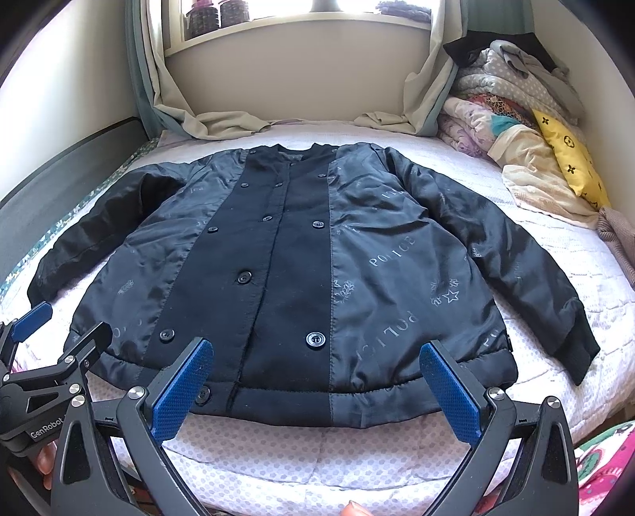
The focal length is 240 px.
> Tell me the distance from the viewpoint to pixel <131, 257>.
25.6 centimetres
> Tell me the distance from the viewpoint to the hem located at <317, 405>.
13.7 centimetres
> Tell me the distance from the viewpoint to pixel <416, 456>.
12.2 centimetres
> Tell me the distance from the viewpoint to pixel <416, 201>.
27.7 centimetres
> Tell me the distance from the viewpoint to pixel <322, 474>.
12.2 centimetres
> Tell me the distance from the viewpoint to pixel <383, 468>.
12.0 centimetres
